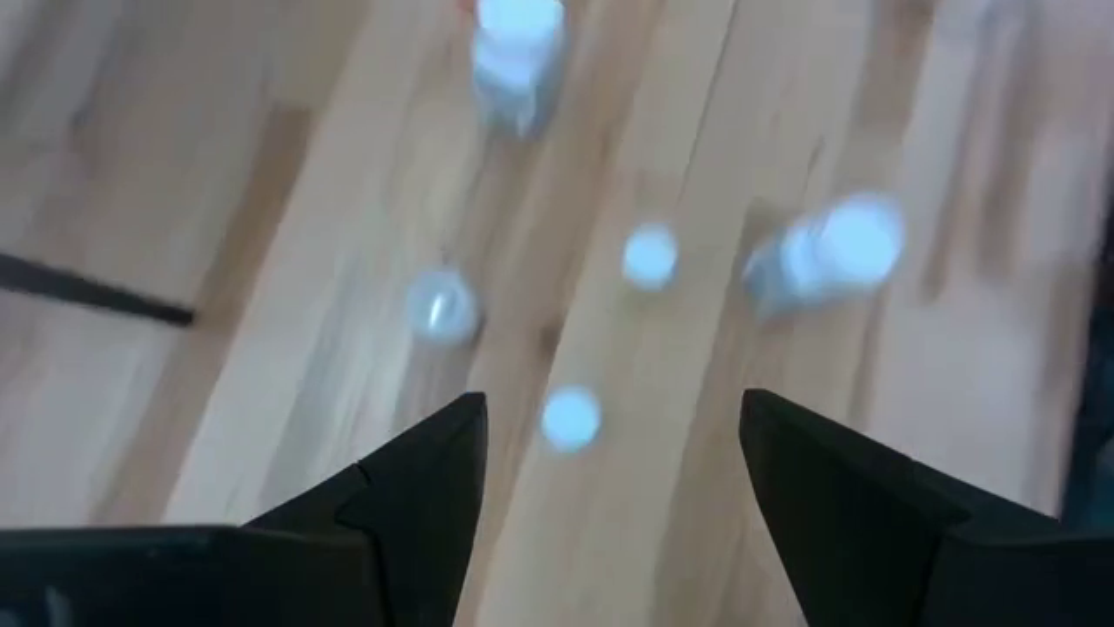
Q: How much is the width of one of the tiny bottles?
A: 28mm
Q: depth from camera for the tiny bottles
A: 262mm
